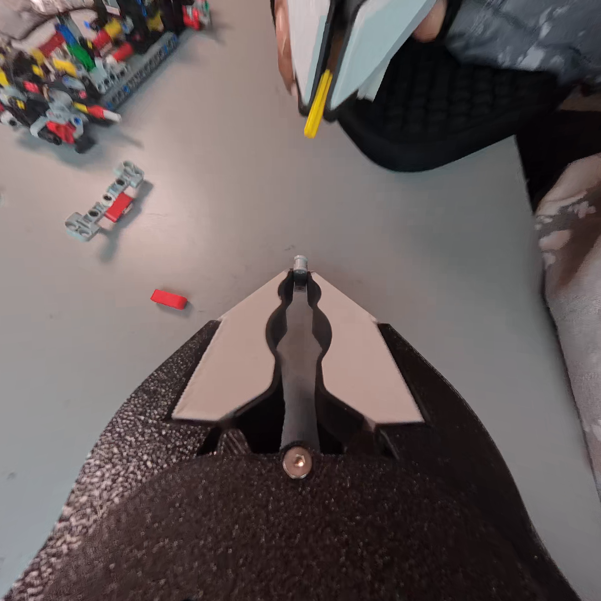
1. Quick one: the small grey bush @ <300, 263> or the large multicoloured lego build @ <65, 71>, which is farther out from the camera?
large multicoloured lego build
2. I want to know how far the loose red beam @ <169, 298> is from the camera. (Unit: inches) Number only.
7
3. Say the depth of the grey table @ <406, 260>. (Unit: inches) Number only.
7
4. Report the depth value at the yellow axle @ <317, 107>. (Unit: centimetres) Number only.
9
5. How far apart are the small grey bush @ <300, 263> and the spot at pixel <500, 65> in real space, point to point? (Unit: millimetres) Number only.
256
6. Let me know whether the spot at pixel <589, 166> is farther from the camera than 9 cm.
Yes
